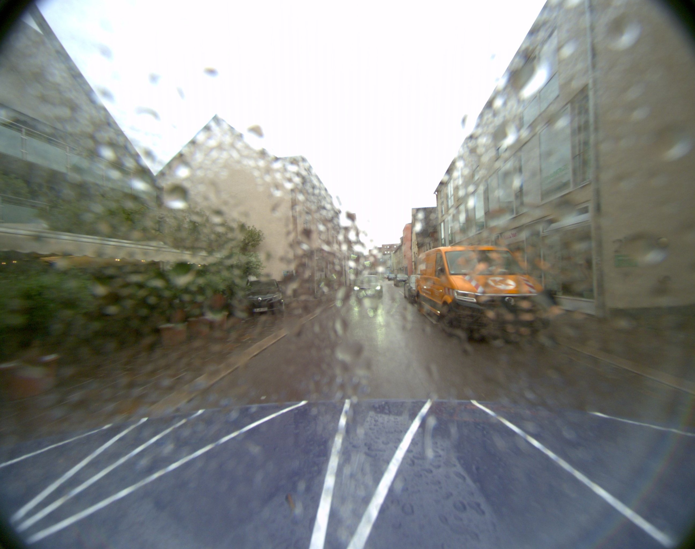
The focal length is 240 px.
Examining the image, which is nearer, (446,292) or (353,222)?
(446,292)

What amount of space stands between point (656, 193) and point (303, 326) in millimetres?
9796

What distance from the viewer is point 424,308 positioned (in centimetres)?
850

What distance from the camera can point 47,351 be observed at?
5834 millimetres

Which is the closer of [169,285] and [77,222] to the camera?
[169,285]

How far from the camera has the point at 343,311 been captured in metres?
11.2

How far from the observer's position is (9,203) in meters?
9.05

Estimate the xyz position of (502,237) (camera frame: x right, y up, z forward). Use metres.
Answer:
(7.40, 1.93, 11.75)

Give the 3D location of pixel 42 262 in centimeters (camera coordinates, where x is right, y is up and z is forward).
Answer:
(-455, 22, 362)

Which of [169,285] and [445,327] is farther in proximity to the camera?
[445,327]

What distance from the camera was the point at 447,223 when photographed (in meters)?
21.8

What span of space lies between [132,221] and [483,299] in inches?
442

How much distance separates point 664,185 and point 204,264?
11.9 m

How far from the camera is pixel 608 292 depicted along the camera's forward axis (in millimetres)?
6179

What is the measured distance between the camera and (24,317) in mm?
3136

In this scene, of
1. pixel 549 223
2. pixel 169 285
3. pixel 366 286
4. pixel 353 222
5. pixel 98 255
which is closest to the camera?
pixel 98 255

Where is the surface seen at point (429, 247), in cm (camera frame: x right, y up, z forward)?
(1027, 379, 3127)

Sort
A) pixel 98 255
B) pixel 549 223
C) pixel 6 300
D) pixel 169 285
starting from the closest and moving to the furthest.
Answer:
pixel 6 300 → pixel 98 255 → pixel 169 285 → pixel 549 223

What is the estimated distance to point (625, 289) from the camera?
240 inches

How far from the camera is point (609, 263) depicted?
6.13 m

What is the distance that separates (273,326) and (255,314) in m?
1.70

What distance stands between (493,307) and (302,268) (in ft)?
36.7

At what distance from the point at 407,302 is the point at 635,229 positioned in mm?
8824
